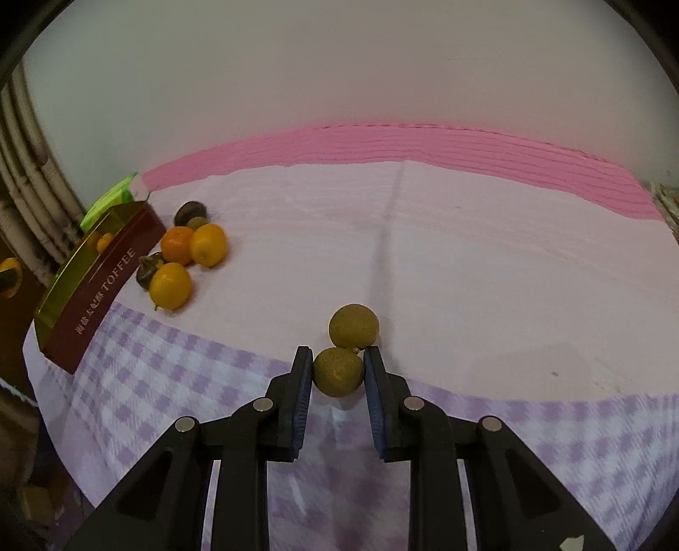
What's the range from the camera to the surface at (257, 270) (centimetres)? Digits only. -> 20.7
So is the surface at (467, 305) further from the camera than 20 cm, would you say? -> no
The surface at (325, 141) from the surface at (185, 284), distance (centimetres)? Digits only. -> 29.7
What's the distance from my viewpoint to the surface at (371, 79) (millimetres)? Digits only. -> 314
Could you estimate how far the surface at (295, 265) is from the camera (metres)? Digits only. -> 0.202
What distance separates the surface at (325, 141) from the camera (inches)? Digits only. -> 14.0
